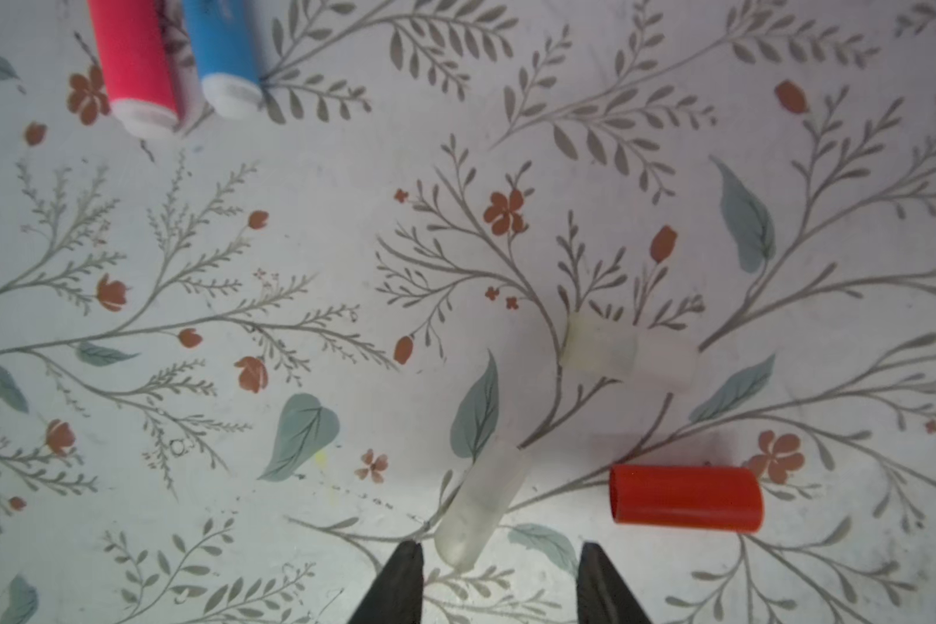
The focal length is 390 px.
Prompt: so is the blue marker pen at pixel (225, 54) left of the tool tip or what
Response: Yes.

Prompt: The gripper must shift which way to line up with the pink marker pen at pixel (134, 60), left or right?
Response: Left.

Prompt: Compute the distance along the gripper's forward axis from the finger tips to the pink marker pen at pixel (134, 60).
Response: 7.6 cm.

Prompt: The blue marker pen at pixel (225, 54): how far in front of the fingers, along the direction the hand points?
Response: 7.3 cm.

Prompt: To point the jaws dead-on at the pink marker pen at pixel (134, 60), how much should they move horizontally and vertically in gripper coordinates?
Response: Left: 10.5 cm, then up: 10.5 cm.

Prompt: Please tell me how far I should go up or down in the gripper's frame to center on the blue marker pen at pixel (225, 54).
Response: Up: 10.6 cm.

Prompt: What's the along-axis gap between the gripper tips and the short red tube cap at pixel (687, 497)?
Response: 1.5 cm.

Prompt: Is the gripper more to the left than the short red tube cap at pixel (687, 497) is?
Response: Yes.

